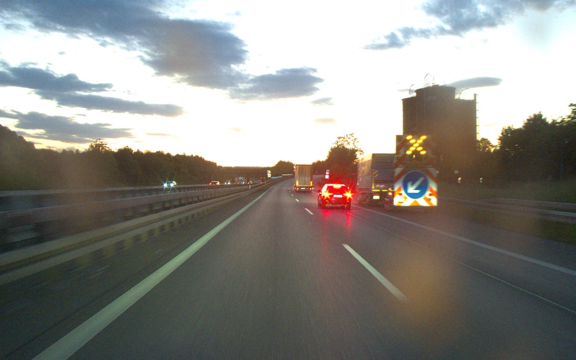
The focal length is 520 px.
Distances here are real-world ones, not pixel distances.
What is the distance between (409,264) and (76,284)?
5.87m

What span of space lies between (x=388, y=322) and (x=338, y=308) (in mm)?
808

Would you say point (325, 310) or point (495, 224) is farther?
point (495, 224)

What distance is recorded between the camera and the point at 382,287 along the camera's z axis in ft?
24.8

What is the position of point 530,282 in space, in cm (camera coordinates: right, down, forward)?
(381, 153, 811)

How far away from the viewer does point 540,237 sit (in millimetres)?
14903

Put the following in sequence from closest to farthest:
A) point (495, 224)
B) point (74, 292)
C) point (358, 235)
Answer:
point (74, 292) < point (358, 235) < point (495, 224)

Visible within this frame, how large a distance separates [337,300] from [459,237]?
9.20 m

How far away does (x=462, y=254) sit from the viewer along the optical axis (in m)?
11.3

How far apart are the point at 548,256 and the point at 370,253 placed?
150 inches

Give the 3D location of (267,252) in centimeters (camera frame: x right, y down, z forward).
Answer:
(-45, 152, 1143)

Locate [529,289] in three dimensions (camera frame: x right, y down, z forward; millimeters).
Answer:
(3493, 1509, 7464)

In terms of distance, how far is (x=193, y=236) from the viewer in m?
14.4

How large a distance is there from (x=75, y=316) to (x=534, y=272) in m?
7.46

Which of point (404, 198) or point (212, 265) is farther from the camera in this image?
point (404, 198)

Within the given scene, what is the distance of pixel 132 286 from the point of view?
7.66m

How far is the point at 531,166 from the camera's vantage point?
7568cm

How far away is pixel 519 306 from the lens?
21.4 feet

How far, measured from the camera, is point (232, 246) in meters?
12.5

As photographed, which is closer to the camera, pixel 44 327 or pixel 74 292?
pixel 44 327

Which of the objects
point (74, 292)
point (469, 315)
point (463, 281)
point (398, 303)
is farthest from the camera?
point (463, 281)

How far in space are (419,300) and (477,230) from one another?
1145 centimetres

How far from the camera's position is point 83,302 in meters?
6.59
